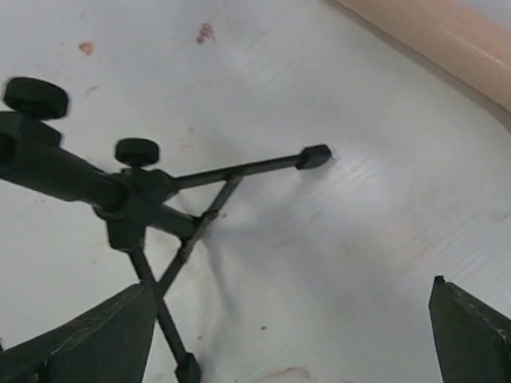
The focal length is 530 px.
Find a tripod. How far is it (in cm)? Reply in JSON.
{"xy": [20, 152], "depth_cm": 17.5}
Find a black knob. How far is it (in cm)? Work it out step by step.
Position in the image: (30, 96)
Edge pixels: (31, 115), (42, 81)
Apparent size = √((42 − 31)² + (115 − 81)²) = 36 px
Actual size ≈ 1.3 cm
Depth = focal length × actual size ÷ apparent size = 530 × 1.3 ÷ 36 = 19.1 cm
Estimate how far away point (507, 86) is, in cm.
27.8
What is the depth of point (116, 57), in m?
0.374
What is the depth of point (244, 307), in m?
0.319
